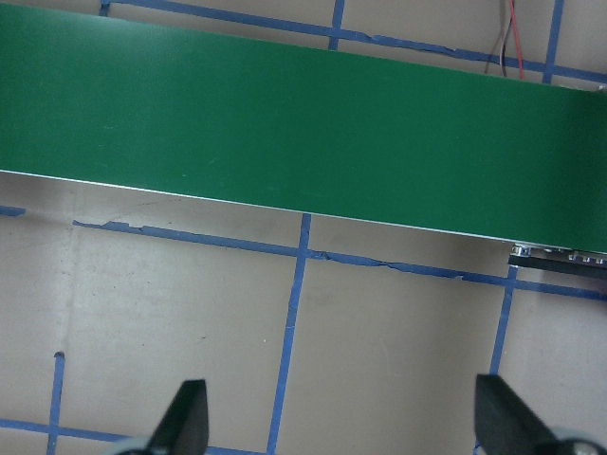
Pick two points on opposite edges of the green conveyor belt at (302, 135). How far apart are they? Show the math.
Actual size ≈ 14.6 cm
Edge pixels: (292, 208), (314, 50)
Apparent size = √((314 - 292)² + (208 - 50)²) = 160 px
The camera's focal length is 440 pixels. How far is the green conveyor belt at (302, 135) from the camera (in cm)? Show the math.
Distance from the camera = focal length × actual size / apparent size = 440 × 14.6 / 160 = 40.1 cm
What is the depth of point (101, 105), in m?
0.401
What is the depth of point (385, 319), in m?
0.500
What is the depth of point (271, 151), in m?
0.408
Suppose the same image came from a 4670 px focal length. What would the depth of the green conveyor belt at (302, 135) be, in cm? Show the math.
Distance from the camera = focal length × actual size / apparent size = 4670 × 14.6 / 160 = 426.1 cm
